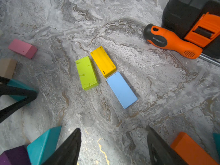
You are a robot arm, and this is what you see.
Checking: how far is the orange-handled screwdriver @ 171,41 from my camera right now (millimeters)? Leave out the unit.
Answer:
168
How far would I have to move to get from the yellow-green block @ 87,72 to the point at 37,56 in a straight line (millimeters)? Leave out the unit.
Answer:
140
how far apart the orange-handled screwdriver @ 171,41 and the point at 35,53
(Unit: millimeters) Leave out the unit.
Answer:
302
What distance is the yellow-green block @ 87,72 from the camera at (millimeters)? Leave out the unit.
Answer:
185
Which has more distance from the camera: the yellow block @ 102,62 or the point at 37,56?
Answer:
point at 37,56
Which is the more faraway one, the point at 143,40 or the orange block @ 190,150?
Answer:
point at 143,40
depth check: the light blue block @ 121,89 vs the point at 35,53, which is farther
Answer:
point at 35,53
